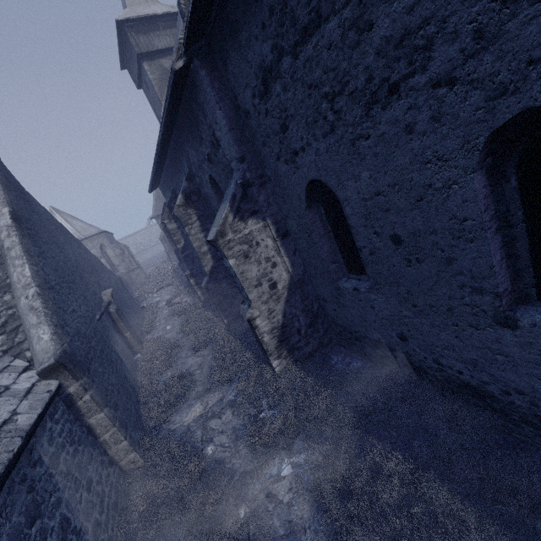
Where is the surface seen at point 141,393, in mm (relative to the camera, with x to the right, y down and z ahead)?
(-4095, 3907, 8594)

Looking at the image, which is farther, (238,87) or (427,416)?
(238,87)

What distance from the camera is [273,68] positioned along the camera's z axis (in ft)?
13.1

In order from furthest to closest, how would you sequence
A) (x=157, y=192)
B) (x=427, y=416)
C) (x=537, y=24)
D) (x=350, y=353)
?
(x=157, y=192), (x=350, y=353), (x=427, y=416), (x=537, y=24)

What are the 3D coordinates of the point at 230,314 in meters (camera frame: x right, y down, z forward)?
(-1.55, 1.68, 10.41)

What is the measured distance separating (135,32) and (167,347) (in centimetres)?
1719

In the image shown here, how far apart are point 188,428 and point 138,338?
7414 mm

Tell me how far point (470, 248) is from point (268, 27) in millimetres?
3865

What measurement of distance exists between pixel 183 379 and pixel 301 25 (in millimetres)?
8622

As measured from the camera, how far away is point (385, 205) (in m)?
3.57

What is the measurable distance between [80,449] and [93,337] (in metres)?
3.57

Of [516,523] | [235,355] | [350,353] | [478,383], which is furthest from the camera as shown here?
[235,355]

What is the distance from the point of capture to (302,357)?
268 inches

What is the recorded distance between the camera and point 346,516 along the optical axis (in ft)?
11.5

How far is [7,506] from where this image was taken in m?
3.20

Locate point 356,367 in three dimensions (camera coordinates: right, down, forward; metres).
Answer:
(1.97, 2.22, 6.21)

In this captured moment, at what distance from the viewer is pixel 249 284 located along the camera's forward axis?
6.05 meters

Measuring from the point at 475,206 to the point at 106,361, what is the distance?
8.95m

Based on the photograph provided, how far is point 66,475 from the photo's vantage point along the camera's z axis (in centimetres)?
433

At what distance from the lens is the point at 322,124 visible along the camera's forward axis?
3773 mm

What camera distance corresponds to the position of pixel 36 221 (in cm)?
983

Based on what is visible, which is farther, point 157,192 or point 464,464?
point 157,192

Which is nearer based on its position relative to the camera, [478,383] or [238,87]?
[478,383]
